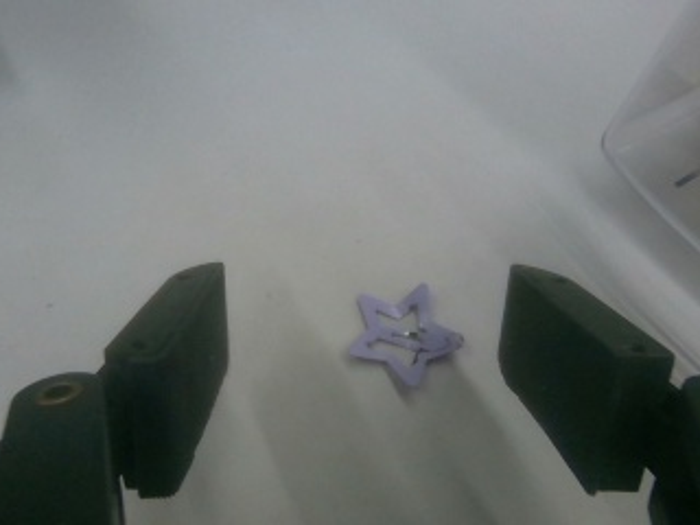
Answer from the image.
1. What is the depth value of the spot at pixel (414, 254)?
Roughly 14.4 cm.
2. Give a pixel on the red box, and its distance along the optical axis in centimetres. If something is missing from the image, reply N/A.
N/A
3. Which is further into the scene, the spot at pixel (112, 368) or the spot at pixel (300, 418)?
The spot at pixel (300, 418).
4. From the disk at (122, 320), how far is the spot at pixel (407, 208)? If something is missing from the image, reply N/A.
N/A
5. Please report the distance between the lens and the purple star clip. If something is missing from the image, reply N/A.
Roughly 12.9 cm.
